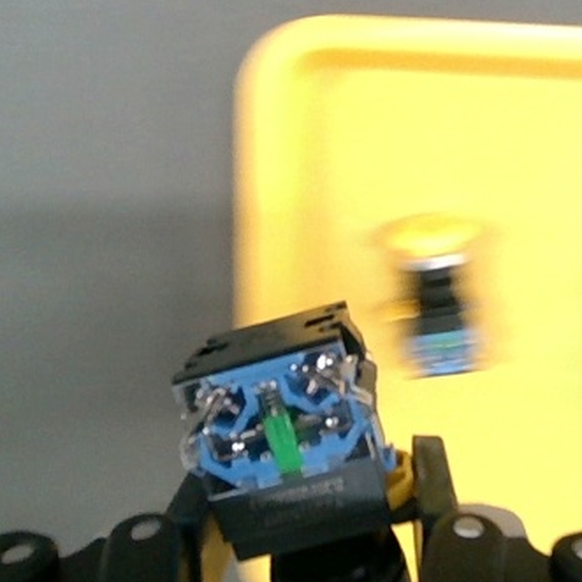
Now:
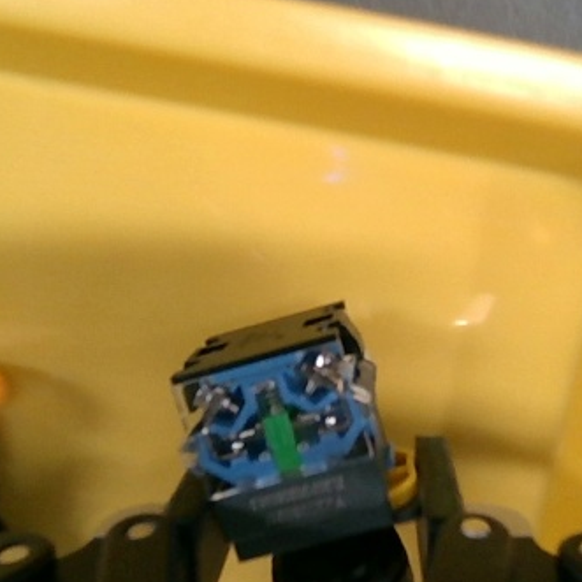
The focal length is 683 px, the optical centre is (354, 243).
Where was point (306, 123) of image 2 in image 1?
[581, 80]
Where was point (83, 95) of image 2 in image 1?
[470, 80]
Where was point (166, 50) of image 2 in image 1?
[532, 58]
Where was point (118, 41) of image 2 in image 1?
[509, 56]
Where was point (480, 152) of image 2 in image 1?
out of view
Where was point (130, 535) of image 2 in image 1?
on the gripper
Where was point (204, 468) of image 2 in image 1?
on the gripper
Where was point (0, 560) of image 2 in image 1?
on the gripper
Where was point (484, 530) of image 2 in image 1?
on the gripper
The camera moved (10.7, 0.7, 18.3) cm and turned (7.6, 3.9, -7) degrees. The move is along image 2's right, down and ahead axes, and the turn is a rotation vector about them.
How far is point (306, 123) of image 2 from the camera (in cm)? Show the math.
Same point in image 1: (581, 80)
Lens distortion: small
Corrected for the turn = (581, 80) rotated by (-7.6, -3.9, 7) degrees = (539, 200)
Disparity in x = 539 − 306 = 233 px
Pixels from centre = 539 − 354 = 185 px
Depth = (focal length × move right − pixels from centre × move ahead) / disparity = (683 × 10.7 − 185 × 18.3) / 233 = (7308.1 − 3385.5) / 233 = 3922.6 / 233 = 16.8 cm
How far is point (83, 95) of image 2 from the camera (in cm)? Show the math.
Same point in image 1: (470, 80)
Lens distortion: small
Corrected for the turn = (470, 80) rotated by (-7.6, -3.9, 7) degrees = (434, 186)
Disparity in x = 434 − 83 = 351 px
Pixels from centre = 434 − 354 = 80 px
Depth = (focal length × move right − pixels from centre × move ahead) / disparity = (683 × 10.7 − 80 × 18.3) / 351 = (7308.1 − 1464) / 351 = 5844.1 / 351 = 16.6 cm
